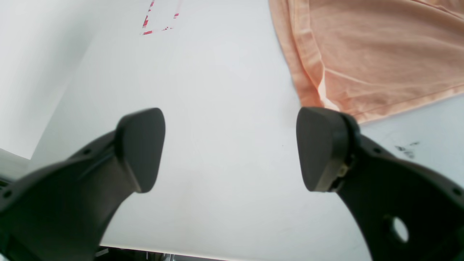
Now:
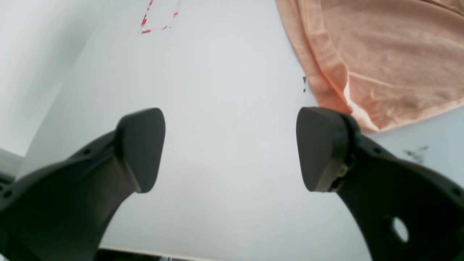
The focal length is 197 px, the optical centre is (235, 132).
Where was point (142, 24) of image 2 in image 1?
[143, 25]
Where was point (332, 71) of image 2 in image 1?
[313, 68]
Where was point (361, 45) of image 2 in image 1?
[342, 44]
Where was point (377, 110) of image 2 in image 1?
[350, 106]
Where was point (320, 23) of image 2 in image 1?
[306, 22]
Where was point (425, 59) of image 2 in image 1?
[400, 57]
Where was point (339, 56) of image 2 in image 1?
[320, 54]
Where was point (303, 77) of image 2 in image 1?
[289, 75]
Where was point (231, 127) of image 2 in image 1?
[219, 121]
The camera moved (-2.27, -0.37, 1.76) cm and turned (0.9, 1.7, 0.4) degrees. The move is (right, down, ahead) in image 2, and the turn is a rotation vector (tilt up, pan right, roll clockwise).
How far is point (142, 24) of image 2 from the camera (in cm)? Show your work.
Same point in image 1: (143, 25)
Lens distortion: small
Without the rotation = (143, 25) rotated by (-0.9, -1.7, -0.4) degrees = (136, 28)
Parallax in x = 136 - 142 = -6 px, too small to triangulate
Depth by eye: about 40.9 cm
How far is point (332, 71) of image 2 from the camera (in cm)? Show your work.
Same point in image 1: (313, 68)
Lens distortion: small
Without the rotation = (313, 68) rotated by (-0.9, -1.7, -0.4) degrees = (306, 72)
Parallax in x = 306 - 332 = -26 px
Pixels from centre = 306 - 235 = 71 px
Depth = (focal length * move right - pixels from centre * move ahead) / parallax = (197 * (-2.27) - 71 * 1.76) / (-26) = (-447.19 - 124.96) / (-26) = -572.15 / (-26) = 22.0 cm
